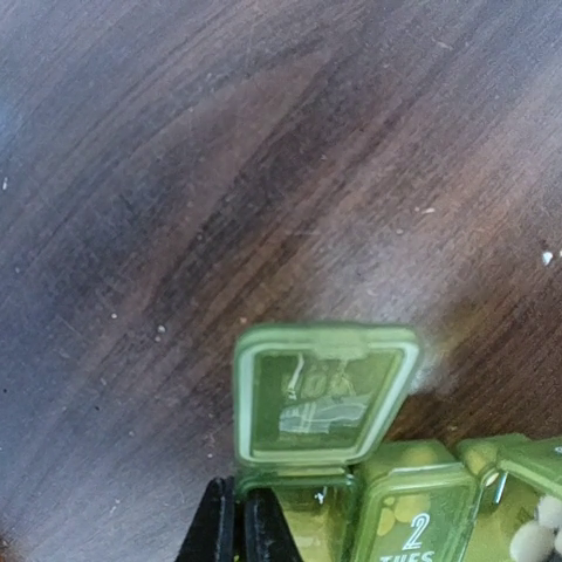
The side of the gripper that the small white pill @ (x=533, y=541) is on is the right.
